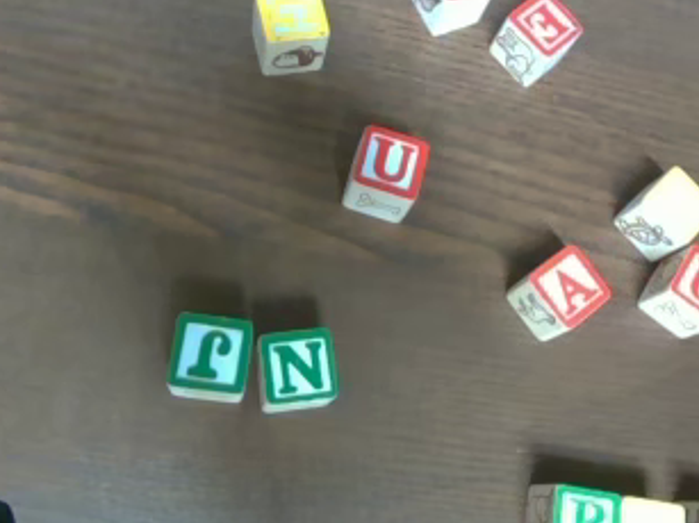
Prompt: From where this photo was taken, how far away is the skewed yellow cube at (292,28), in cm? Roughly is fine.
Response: 34cm

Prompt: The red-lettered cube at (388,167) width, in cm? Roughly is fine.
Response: 3cm

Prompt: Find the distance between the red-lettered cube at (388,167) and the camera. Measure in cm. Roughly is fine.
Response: 33cm

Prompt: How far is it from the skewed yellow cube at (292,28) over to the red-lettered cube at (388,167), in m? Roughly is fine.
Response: 0.08m

